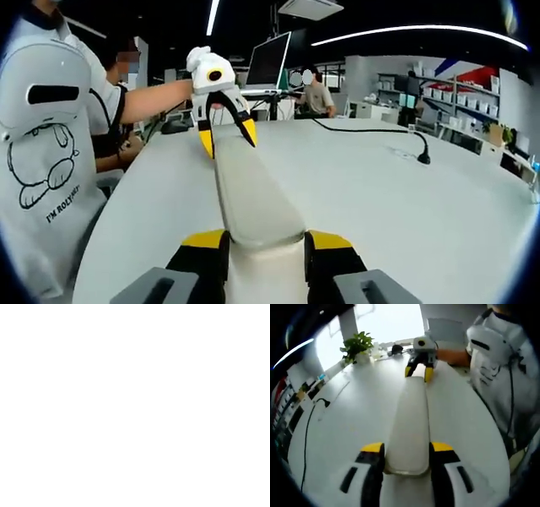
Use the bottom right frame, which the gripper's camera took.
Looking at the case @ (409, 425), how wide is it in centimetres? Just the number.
5.7
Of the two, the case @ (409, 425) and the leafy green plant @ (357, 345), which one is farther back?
leafy green plant
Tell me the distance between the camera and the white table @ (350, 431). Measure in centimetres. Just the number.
17.9
